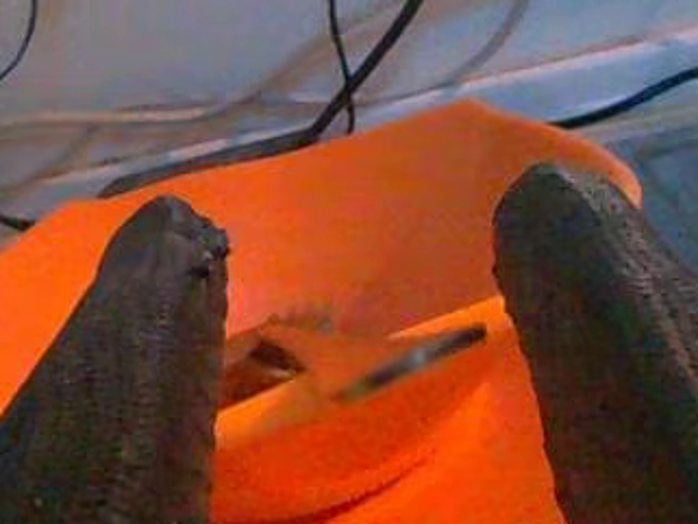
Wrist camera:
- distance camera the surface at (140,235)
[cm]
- About 8.9cm from the camera.
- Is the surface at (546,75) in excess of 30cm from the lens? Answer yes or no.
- Yes
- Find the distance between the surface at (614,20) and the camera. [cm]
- 47.0cm, roughly.
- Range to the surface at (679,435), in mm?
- I'd estimate 65mm.
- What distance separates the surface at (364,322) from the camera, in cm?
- That's 28.3cm.
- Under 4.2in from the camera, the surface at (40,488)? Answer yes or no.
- Yes
